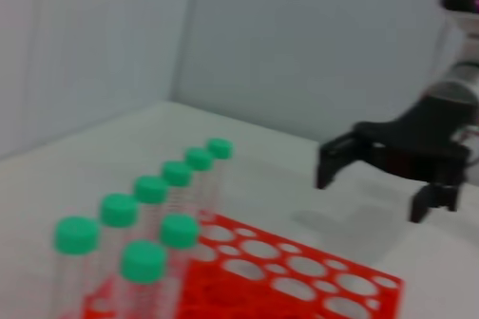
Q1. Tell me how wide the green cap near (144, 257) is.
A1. Approximately 2.0 centimeters.

